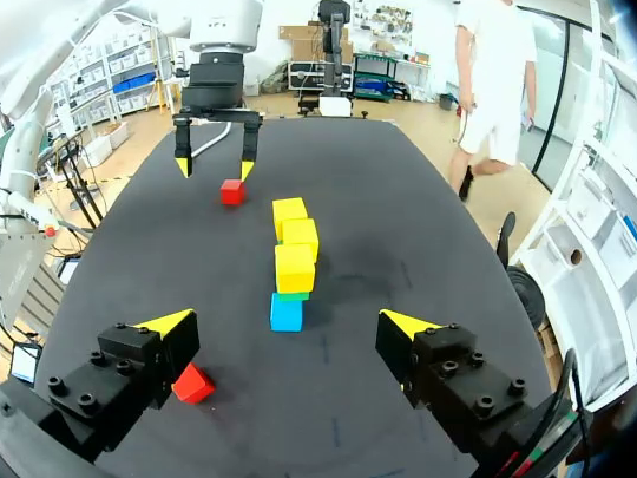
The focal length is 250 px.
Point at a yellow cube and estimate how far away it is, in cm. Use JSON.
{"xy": [295, 267], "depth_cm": 19.3}
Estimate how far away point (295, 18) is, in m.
2.811
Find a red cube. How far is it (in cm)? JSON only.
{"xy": [192, 387], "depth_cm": 16.7}
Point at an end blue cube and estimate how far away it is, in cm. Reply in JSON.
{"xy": [284, 312], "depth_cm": 22.9}
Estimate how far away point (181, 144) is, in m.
0.340
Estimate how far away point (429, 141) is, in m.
2.429
